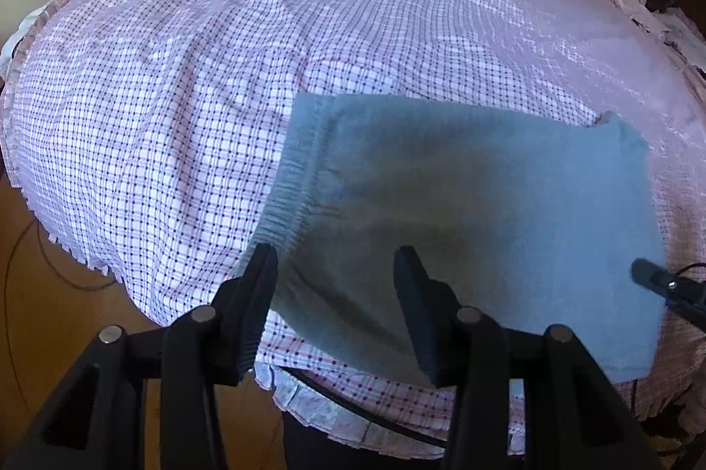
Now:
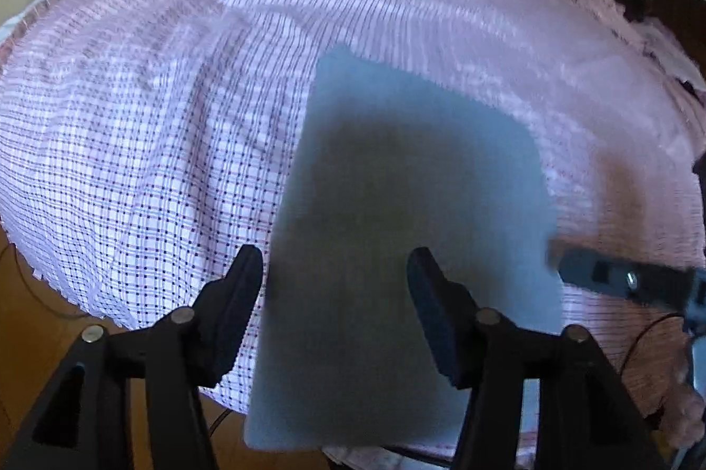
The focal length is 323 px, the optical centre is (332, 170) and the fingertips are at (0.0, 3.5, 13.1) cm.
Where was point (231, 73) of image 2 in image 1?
[219, 46]
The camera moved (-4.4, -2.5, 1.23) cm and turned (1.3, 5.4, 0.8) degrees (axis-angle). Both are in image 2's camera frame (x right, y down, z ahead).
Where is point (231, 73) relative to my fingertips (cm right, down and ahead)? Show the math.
In image 1: (219, 46)
Lens distortion: too large to triangulate
Estimated depth ≈ 22.8 cm
Right of the camera ≈ -7.6 cm
Down from the camera ≈ -7.3 cm
Offset = (right, down, depth) - fingertips = (-7.6, -7.3, 22.8) - (0.0, 3.5, 13.1) = (-7.6, -10.8, 9.7) cm
Would closing now pinch that exact spot? no
